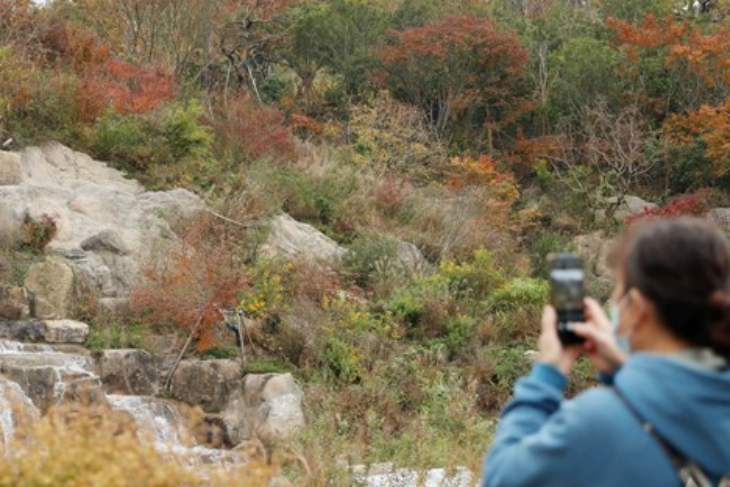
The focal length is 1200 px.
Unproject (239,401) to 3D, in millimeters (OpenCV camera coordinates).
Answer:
(-1282, 1614, 12298)

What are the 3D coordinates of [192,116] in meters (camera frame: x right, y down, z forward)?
(-2.51, -1.85, 17.40)

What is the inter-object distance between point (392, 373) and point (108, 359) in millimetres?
2928

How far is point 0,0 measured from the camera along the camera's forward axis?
20828mm

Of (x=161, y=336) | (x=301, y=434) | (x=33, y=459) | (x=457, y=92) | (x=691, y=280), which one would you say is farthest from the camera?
(x=457, y=92)

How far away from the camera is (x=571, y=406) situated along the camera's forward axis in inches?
77.9

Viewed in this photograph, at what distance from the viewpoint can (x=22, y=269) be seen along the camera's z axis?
531 inches

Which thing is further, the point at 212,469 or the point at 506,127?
the point at 506,127

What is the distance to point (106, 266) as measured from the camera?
14.0 m

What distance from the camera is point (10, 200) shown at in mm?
14321

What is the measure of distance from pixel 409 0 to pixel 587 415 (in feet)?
72.2

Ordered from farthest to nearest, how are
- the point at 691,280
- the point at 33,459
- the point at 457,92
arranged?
the point at 457,92 → the point at 33,459 → the point at 691,280

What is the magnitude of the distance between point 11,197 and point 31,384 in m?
3.92

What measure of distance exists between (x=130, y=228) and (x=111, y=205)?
1.87 ft

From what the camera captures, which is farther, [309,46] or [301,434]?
[309,46]

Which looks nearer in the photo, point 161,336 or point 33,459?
point 33,459

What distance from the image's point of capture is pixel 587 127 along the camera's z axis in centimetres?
2146

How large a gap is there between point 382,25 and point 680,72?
5518mm

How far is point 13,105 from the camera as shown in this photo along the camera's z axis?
16.2m

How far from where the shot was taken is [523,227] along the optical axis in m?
18.9

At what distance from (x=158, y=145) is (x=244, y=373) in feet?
17.7

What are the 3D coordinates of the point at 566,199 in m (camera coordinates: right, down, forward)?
(3.36, -0.74, 20.21)

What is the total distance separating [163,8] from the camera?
21391 mm
